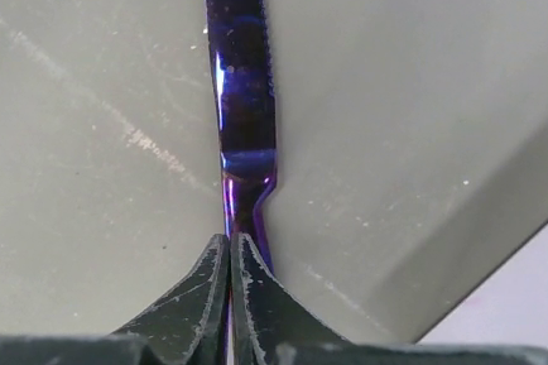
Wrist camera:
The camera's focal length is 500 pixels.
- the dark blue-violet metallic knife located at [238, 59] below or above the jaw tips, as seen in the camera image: above
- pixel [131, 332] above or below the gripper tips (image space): below
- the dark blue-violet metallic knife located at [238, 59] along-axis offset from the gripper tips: 5 cm
